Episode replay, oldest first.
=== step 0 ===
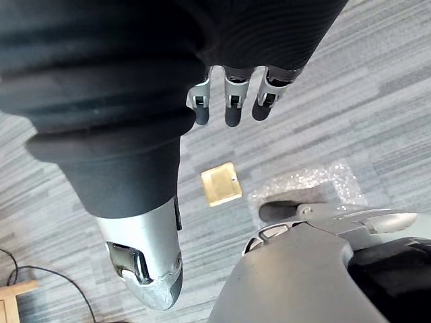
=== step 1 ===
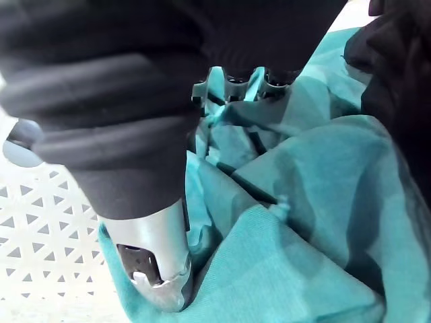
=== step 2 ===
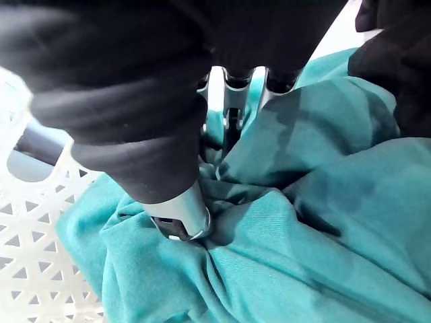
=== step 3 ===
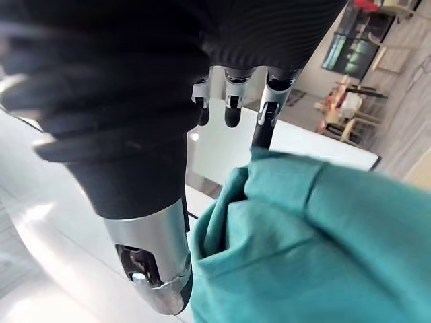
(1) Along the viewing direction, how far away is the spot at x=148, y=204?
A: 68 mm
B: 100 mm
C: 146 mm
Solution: A: 68 mm
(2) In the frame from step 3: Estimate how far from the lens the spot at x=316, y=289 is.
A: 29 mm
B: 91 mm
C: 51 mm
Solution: B: 91 mm
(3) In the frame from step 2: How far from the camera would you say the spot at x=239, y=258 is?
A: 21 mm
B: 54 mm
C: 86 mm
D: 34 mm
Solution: C: 86 mm
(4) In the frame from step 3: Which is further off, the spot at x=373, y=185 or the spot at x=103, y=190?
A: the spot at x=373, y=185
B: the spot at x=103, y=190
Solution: A: the spot at x=373, y=185
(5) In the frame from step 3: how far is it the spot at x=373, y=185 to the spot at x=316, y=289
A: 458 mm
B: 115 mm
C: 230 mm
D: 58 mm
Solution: D: 58 mm
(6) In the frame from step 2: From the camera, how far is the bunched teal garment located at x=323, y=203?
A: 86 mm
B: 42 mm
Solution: A: 86 mm
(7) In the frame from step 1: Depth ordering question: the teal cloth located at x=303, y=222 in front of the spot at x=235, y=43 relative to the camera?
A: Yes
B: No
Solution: B: No
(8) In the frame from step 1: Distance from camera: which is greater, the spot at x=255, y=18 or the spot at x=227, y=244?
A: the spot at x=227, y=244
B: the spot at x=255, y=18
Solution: A: the spot at x=227, y=244
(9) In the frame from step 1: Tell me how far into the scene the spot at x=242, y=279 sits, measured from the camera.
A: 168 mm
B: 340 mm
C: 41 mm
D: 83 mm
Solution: D: 83 mm
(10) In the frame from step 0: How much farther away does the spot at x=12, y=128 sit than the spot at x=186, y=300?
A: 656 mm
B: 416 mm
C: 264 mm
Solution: B: 416 mm
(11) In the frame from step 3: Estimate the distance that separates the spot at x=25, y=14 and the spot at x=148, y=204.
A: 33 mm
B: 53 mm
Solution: B: 53 mm
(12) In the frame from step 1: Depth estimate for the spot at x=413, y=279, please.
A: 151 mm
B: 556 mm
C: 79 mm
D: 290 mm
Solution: C: 79 mm
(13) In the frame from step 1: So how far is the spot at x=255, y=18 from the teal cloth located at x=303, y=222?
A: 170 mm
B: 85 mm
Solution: B: 85 mm
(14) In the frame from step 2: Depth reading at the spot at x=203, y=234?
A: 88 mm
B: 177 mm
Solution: A: 88 mm
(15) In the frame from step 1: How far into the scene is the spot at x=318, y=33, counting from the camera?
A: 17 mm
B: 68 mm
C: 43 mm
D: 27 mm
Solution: B: 68 mm
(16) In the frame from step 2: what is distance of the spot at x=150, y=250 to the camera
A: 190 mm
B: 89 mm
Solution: B: 89 mm
